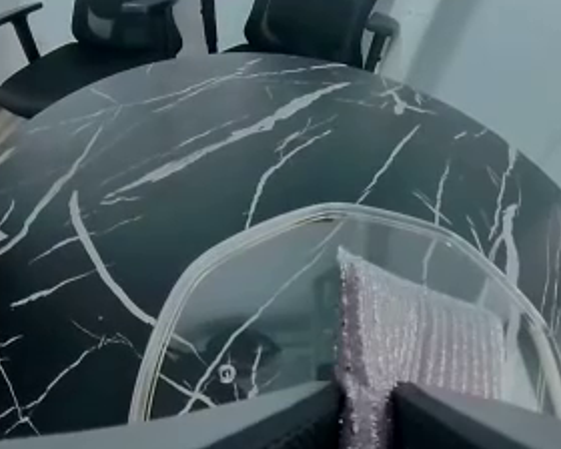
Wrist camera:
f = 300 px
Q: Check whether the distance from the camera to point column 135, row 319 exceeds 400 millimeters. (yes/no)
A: no
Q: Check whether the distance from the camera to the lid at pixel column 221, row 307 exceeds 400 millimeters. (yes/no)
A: no
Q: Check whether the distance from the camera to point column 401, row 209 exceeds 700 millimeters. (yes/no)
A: no
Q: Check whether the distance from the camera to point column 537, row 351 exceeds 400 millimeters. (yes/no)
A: no
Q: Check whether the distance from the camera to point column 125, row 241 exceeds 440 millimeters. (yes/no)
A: no
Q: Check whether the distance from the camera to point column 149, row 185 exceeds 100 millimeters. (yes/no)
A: yes
